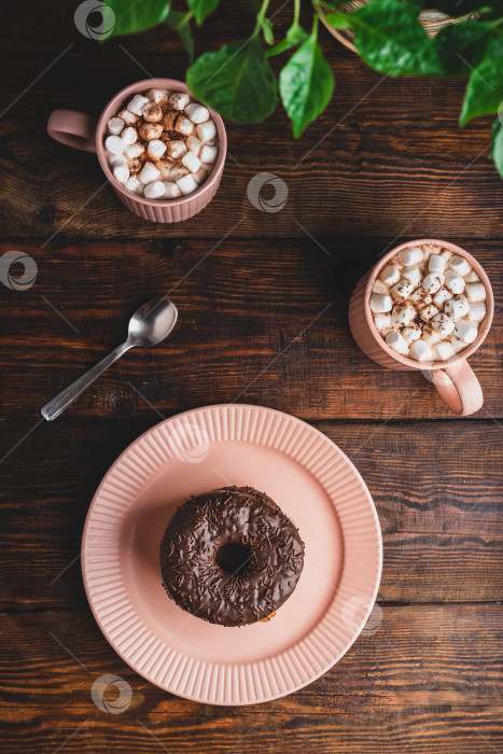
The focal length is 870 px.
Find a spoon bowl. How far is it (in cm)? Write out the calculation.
Pixel: (152, 323)
Opposite edges: (130, 343), (172, 303)
Size in pixels = √((172 − 130)² + (343 − 303)²) = 58 px
True size ≈ 4.2 cm
Distance from the camera = focal length × true size / size in pixels = 870 × 4.2 / 58 = 63.0 cm
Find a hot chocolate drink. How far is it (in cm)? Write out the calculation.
Pixel: (428, 303)
Opposite edges: (403, 249), (451, 357)
Size in pixels = √((451 − 403)² + (357 − 249)²) = 118 px
True size ≈ 8.0 cm
Distance from the camera = focal length × true size / size in pixels = 870 × 8.0 / 118 = 59.0 cm
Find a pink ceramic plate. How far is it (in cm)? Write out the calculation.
Pixel: (297, 494)
Opposite edges: (142, 673), (321, 434)
Size in pixels = √((321 − 142)² + (673 − 434)²) = 299 px
True size ≈ 21.4 cm
Distance from the camera = focal length × true size / size in pixels = 870 × 21.4 / 299 = 62.3 cm
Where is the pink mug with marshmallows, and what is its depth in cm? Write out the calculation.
Pixel: (95, 139)
Opposite edges: (54, 111), (209, 199)
Size in pixels = √((209 − 54)² + (199 − 111)²) = 178 px
True size ≈ 12.0 cm
Distance from the camera = focal length × true size / size in pixels = 870 × 12.0 / 178 = 58.7 cm
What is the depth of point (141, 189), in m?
0.589
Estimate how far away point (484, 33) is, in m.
0.415
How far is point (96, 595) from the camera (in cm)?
61.0
